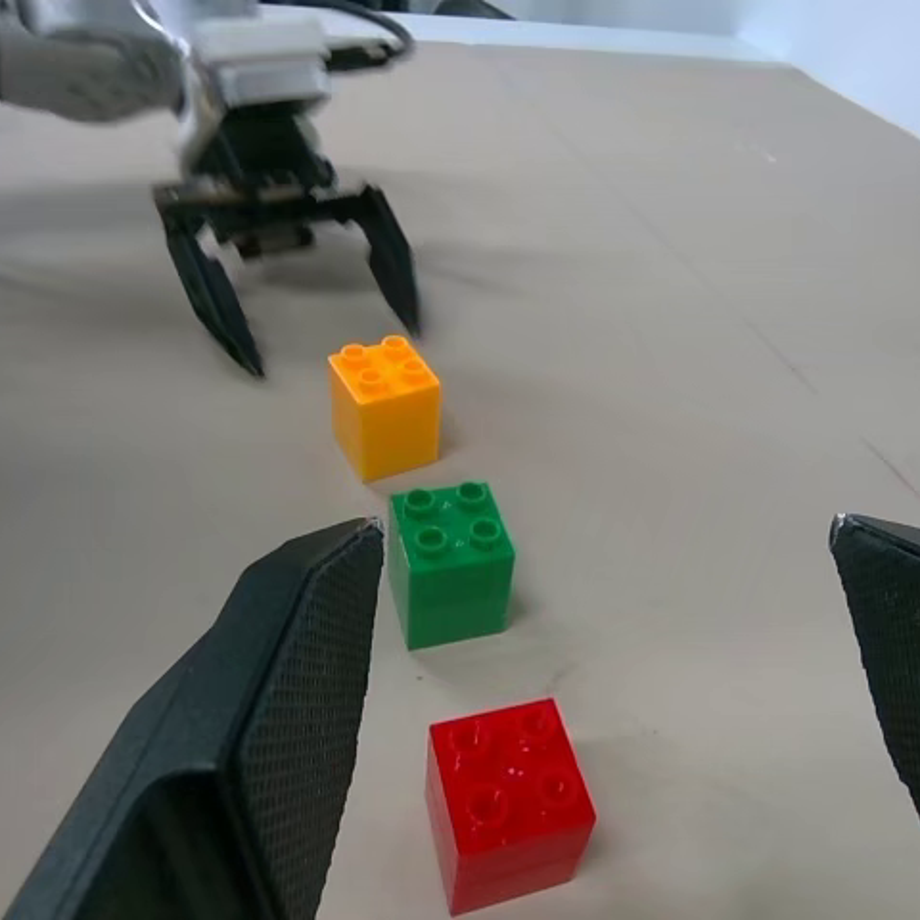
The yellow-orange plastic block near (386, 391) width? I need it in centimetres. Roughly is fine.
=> It measures about 4 centimetres.
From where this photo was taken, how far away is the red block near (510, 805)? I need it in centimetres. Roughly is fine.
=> Looks like 17 centimetres.
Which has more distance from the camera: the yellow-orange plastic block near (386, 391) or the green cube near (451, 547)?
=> The yellow-orange plastic block, I'd say.
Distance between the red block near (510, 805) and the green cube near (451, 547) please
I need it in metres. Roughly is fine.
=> Best guess: 0.08 metres.
